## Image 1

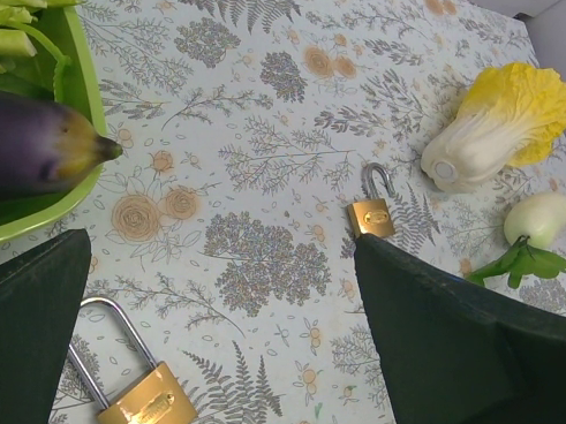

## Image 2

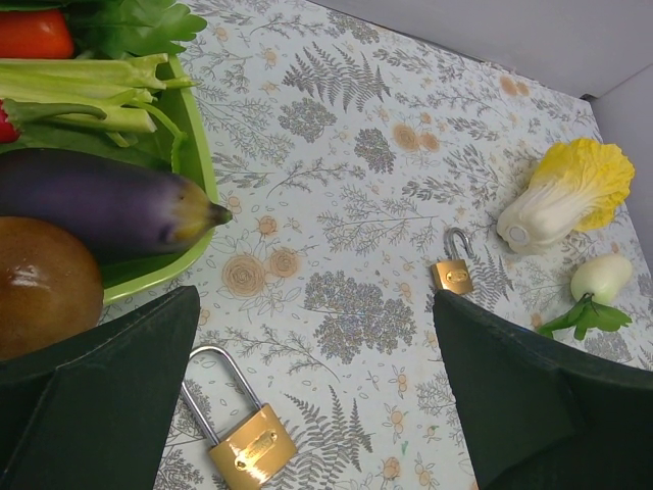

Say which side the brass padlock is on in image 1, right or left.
right

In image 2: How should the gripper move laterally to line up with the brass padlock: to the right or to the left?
right

